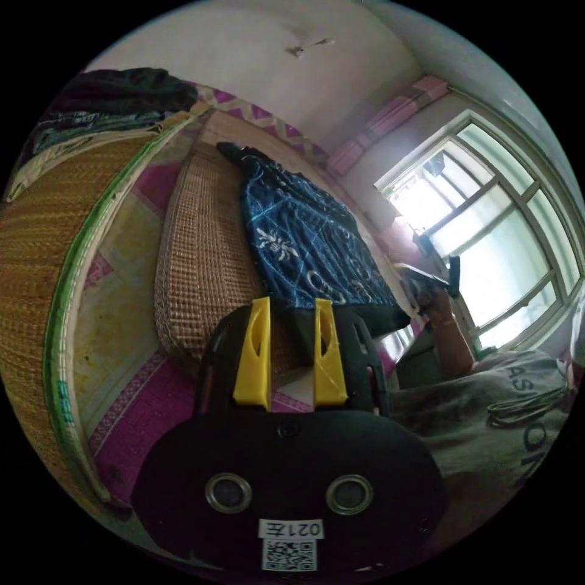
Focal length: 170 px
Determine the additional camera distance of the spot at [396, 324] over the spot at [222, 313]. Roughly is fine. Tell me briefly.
398 mm behind.
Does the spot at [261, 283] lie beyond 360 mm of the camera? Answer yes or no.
no
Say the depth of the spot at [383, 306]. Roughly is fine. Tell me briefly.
About 580 mm from the camera.
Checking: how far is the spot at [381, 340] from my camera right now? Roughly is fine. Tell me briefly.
Close to 499 mm.
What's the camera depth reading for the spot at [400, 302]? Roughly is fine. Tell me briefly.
Maybe 817 mm.
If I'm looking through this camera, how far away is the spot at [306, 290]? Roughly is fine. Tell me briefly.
Somewhere near 343 mm.
